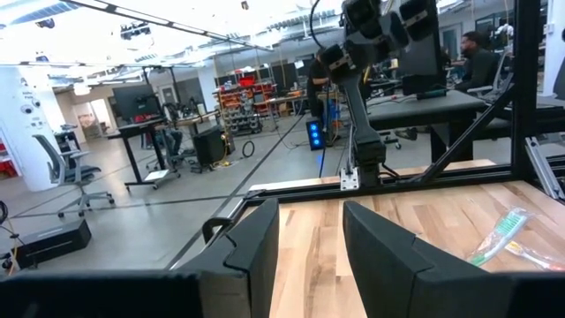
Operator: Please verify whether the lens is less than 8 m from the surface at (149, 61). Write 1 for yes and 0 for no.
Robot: 1
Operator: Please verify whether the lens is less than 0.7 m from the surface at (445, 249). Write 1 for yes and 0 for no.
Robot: 1
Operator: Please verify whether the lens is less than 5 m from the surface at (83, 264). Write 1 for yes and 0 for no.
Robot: 1
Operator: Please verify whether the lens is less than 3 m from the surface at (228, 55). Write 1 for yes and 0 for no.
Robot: 0
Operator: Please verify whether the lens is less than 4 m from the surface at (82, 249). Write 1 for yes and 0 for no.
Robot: 1
